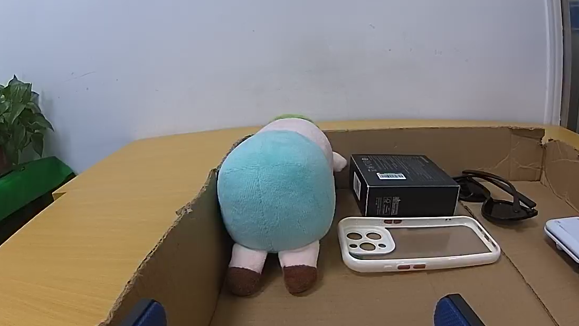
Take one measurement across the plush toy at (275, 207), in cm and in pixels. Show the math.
Physical span ≈ 9.3 cm
Edges: (217, 193), (331, 221)
Apparent span = sqrt((331 - 217)^2 + (221 - 193)^2) = 117 px
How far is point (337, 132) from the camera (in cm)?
40.3
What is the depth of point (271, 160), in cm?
24.1
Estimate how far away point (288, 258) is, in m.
0.252
